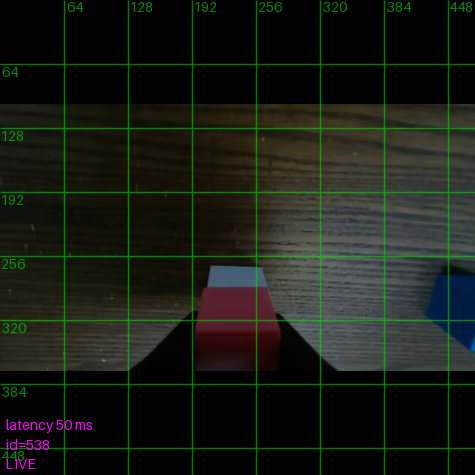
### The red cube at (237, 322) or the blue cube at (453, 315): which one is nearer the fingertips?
red cube

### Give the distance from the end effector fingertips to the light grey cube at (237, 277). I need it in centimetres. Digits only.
2

